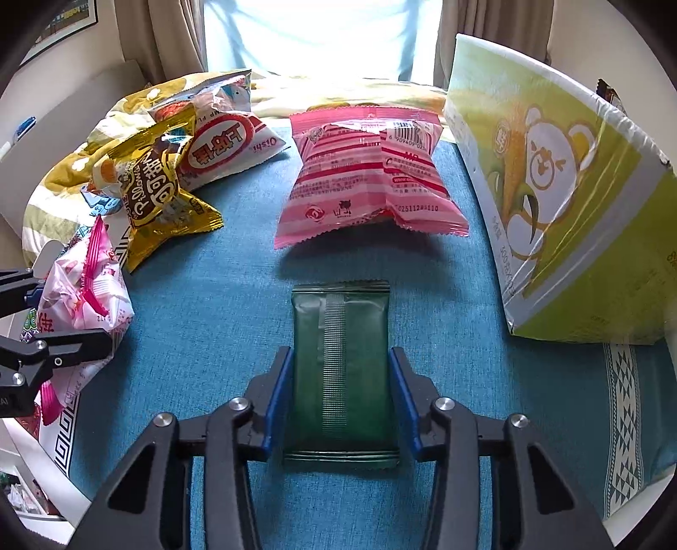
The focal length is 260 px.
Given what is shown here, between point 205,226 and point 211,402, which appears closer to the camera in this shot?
point 211,402

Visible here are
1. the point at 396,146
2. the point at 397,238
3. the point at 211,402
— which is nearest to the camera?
the point at 211,402

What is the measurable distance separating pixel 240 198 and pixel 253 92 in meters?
0.85

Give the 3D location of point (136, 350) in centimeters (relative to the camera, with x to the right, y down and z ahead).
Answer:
(-12.4, 3.8, 11.9)

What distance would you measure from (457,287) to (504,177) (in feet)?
0.26

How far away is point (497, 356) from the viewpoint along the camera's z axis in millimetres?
121

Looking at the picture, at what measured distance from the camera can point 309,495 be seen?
0.09 meters

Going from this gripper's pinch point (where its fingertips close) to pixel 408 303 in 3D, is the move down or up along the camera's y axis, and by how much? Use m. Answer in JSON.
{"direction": "up", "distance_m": 0.029}

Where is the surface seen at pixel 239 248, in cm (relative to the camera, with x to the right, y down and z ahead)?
(-6.4, -2.6, 15.7)

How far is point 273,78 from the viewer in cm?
78.9

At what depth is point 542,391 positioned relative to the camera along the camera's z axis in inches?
4.21

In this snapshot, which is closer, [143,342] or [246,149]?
[143,342]

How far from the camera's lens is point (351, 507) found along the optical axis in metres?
0.09

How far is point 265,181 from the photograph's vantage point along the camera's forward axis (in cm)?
19.1

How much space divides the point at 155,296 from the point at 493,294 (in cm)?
21.6

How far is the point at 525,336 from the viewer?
0.12 metres

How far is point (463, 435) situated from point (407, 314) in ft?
0.26

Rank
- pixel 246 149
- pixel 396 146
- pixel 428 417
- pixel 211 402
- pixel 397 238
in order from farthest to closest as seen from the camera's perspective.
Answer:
1. pixel 246 149
2. pixel 397 238
3. pixel 396 146
4. pixel 211 402
5. pixel 428 417

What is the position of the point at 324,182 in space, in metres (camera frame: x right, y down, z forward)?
(-0.008, -0.059, 0.136)

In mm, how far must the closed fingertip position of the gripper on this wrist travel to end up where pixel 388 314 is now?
34

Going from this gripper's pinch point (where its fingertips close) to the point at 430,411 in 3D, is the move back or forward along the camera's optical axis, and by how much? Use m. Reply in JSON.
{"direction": "back", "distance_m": 0.057}

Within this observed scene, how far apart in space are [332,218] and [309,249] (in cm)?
2.7

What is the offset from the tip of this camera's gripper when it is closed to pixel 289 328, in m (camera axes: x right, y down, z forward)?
(-0.027, -0.016, 0.001)

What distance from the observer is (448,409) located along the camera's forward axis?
70 millimetres

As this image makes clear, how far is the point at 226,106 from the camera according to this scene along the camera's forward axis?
16.8 cm

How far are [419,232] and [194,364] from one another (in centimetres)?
15.9

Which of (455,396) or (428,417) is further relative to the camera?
(455,396)
